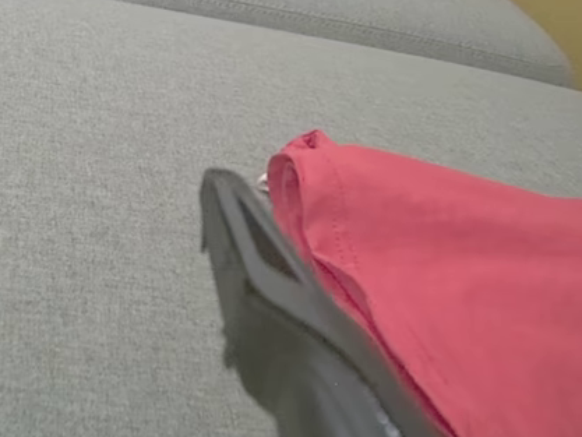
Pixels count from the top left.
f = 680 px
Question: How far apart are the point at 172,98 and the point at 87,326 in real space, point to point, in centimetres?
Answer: Roughly 15.4 cm.

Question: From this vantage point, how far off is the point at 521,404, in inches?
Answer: Its depth is about 8.8 in.

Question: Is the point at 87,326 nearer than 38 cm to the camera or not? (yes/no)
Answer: yes

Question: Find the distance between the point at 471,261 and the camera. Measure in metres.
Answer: Roughly 0.275 m from the viewpoint.

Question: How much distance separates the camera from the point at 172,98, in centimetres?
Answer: Roughly 33.5 cm.

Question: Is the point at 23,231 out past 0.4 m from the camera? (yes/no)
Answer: no

